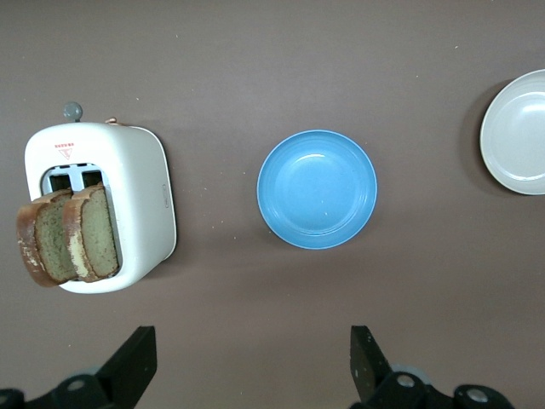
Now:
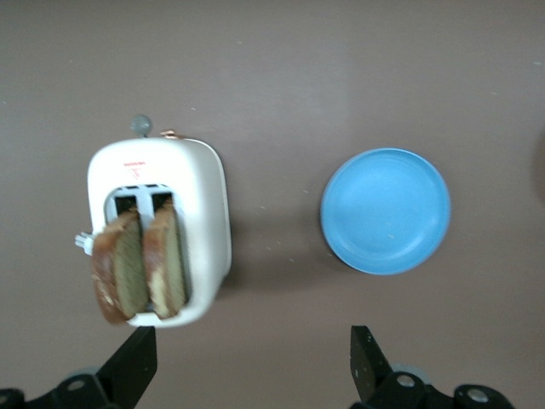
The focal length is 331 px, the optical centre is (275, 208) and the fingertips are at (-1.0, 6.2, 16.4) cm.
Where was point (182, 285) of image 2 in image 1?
[113, 253]
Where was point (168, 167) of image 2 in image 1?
[95, 147]
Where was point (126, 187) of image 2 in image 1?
[59, 167]
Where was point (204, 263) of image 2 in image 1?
[133, 234]
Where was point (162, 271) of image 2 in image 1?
[78, 236]
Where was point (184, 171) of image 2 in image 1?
[110, 151]
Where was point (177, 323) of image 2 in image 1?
[109, 289]
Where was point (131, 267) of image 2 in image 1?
[60, 236]
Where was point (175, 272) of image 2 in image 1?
[102, 241]
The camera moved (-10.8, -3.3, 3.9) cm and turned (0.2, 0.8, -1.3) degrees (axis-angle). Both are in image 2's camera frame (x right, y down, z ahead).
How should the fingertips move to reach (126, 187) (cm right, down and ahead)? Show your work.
Same point in image 1: (59, 167)
Lens distortion: small
With the camera's turn undone = (59, 167) rotated by (-0.2, -0.8, 1.3) degrees = (53, 163)
Parallax in x = 53 − 126 = -73 px
Pixels from centre = 53 − 275 = -222 px
Depth = (focal length × move right − pixels from centre × move ahead) ÷ parallax = (331 × (-10.8) − (-222) × 3.9) ÷ (-73) = (-3574.8 − (-865.8)) ÷ (-73) = -2709 ÷ (-73) = 37.1 cm
Right of the camera ≈ -16.8 cm
Down from the camera ≈ -2.3 cm
From the fingertips = (right, down, depth) − fingertips = (-16.8, -2.3, 37.1) − (-1.0, 6.2, 16.4) = (-15.8, -8.5, 20.7) cm
Would closing now pinch that exact spot? no
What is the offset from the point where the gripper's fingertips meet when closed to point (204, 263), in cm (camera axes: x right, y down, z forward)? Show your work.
Same point in image 1: (133, 234)
Lens distortion: small
With the camera's turn undone = (133, 234) rotated by (-0.2, -0.8, 1.3) degrees = (127, 232)
Parallax in x = 127 − 204 = -77 px
Pixels from centre = 127 − 275 = -148 px
Depth = (focal length × move right − pixels from centre × move ahead) ÷ parallax = (331 × (-10.8) − (-148) × 3.9) ÷ (-77) = (-3574.8 − (-577.2)) ÷ (-77) = -2997.6 ÷ (-77) = 38.9 cm
Right of the camera = (x − centre x) × depth ÷ focal length = (204 − 275) × 38.9 ÷ 331 = -8.3 cm
Down from the camera = (y − centre y) × depth ÷ focal length = (263 − 208) × 38.9 ÷ 331 = 6.5 cm
From the fingertips = (right, down, depth) − fingertips = (-8.3, 6.5, 38.9) − (-1.0, 6.2, 16.4) = (-7.3, 0.3, 22.5) cm
Would closing now pinch that exact spot? no
